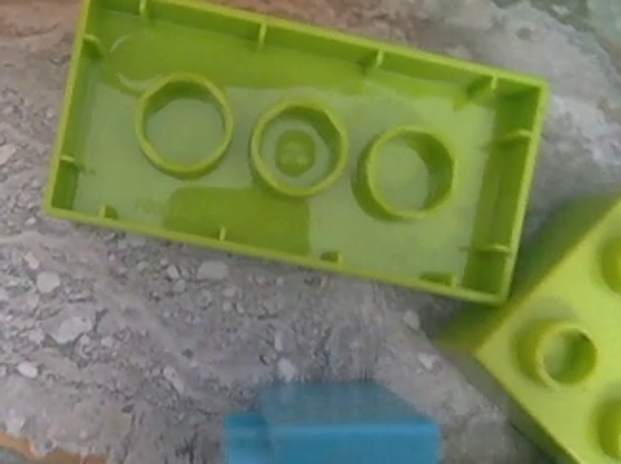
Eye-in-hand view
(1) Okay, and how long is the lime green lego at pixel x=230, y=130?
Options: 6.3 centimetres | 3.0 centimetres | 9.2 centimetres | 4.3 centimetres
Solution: 6.3 centimetres
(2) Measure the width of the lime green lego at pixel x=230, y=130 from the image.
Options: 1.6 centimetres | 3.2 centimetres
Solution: 3.2 centimetres
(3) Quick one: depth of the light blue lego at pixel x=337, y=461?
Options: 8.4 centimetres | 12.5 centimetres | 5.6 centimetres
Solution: 8.4 centimetres
